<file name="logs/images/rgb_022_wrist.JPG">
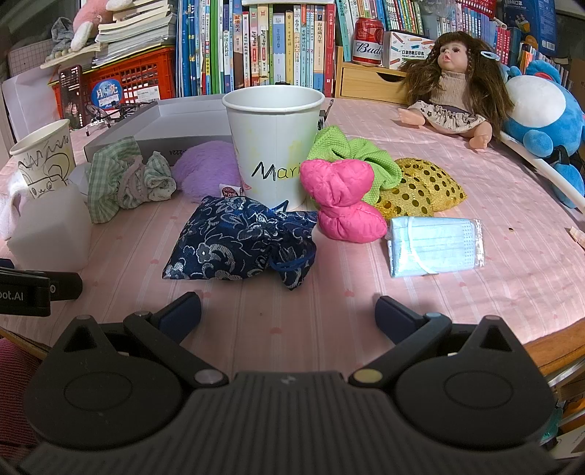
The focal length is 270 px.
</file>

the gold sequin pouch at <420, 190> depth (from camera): 192 mm.
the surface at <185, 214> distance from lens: 213 mm.
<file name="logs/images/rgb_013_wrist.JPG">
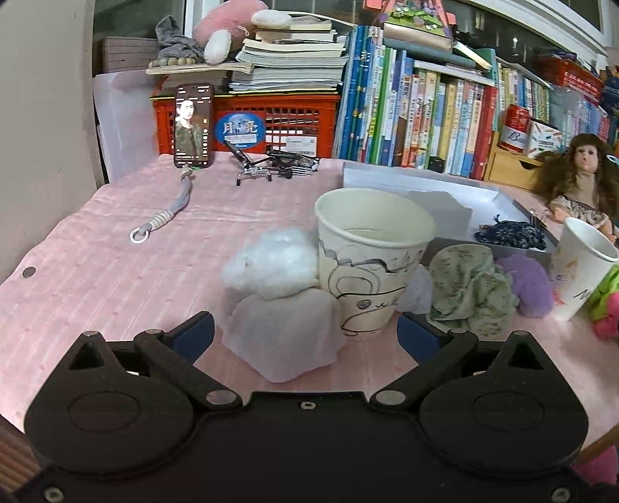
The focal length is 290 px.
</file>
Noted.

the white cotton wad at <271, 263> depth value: 184 mm.
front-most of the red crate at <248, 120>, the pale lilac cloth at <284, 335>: The pale lilac cloth.
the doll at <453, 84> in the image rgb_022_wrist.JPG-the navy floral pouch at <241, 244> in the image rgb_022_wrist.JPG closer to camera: The navy floral pouch.
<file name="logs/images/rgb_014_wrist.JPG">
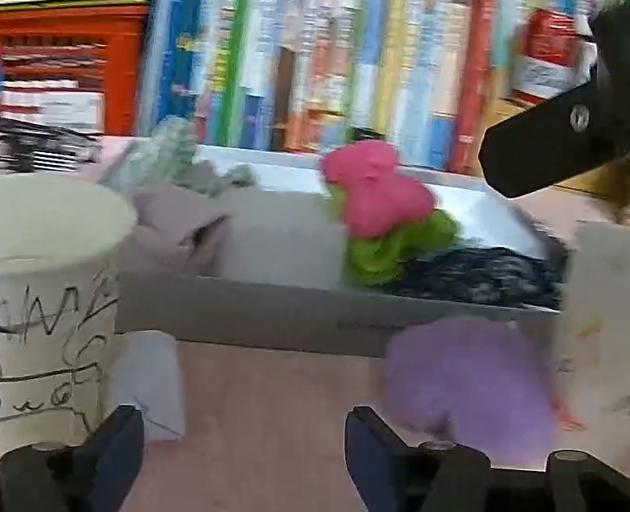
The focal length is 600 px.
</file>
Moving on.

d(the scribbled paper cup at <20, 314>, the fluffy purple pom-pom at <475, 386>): 172 mm.
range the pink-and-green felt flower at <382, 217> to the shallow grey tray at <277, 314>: 70 mm.
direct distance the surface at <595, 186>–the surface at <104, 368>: 650 mm.
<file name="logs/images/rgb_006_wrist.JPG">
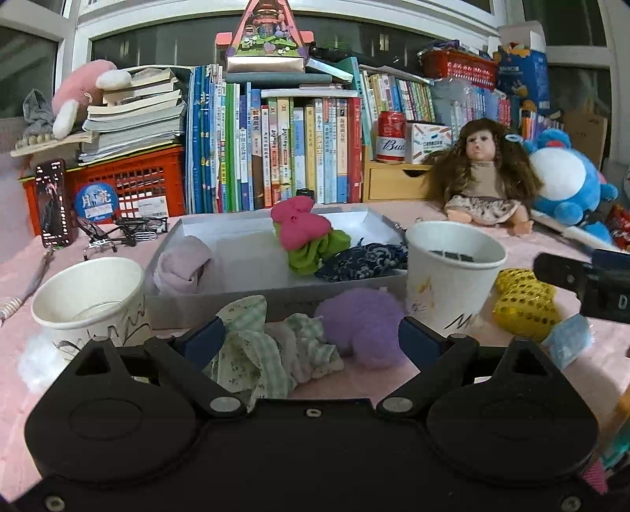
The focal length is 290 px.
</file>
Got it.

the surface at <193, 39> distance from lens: 624 mm.
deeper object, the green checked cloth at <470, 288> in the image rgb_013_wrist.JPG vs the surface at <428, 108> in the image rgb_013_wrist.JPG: The surface at <428, 108> in the image rgb_013_wrist.JPG.
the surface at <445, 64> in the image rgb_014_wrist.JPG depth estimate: 634 mm.
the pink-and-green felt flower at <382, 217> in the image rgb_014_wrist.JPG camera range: 292 mm.
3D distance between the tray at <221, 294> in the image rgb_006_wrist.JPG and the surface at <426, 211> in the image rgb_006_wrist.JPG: 469 mm.
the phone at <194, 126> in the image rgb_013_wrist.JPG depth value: 476 mm.
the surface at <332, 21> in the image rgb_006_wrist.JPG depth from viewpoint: 646 mm.
